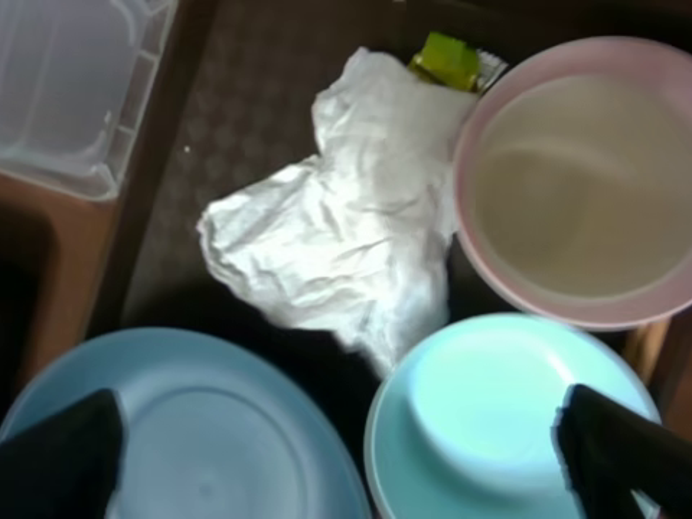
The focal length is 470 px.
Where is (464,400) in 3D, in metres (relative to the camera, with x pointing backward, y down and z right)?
(-0.248, 0.074, 0.063)

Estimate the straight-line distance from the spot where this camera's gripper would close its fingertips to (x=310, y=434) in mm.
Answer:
164

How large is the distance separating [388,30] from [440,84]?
0.184 ft

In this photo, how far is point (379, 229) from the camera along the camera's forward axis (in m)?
0.218

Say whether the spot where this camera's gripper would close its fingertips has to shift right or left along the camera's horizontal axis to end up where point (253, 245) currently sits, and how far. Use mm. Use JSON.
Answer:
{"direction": "left", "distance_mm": 45}

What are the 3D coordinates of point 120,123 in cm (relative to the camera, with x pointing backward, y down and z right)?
(-27.3, -8.1, -13.4)

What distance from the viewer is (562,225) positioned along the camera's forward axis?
0.729 ft

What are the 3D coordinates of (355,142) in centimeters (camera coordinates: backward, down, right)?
(-21.8, -5.5, 0.4)

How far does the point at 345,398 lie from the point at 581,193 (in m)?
0.158

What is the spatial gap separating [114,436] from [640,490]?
0.094 metres

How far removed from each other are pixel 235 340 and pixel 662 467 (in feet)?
0.742

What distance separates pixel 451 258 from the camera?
0.816 feet

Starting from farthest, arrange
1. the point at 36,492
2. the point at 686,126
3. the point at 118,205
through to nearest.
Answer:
the point at 118,205
the point at 686,126
the point at 36,492

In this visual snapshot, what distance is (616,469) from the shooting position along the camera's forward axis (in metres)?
0.079

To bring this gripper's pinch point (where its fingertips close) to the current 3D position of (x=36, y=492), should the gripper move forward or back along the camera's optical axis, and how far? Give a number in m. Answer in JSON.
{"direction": "back", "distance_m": 0.027}

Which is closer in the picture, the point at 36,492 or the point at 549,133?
the point at 36,492

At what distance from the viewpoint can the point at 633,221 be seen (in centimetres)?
21.5

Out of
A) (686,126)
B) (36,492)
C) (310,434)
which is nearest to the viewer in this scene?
(36,492)

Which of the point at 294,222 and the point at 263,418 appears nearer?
the point at 294,222

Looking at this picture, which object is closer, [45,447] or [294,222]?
[45,447]

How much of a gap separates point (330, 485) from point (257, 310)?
0.335 ft

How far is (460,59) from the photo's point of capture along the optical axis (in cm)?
21.9

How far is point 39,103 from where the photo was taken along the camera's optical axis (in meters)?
0.282

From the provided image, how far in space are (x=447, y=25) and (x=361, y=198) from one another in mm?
113

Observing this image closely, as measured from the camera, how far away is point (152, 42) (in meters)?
0.269

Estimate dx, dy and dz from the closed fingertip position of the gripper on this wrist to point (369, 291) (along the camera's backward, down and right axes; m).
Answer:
(-0.132, -0.019, 0.014)

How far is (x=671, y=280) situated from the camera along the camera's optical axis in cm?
19.9
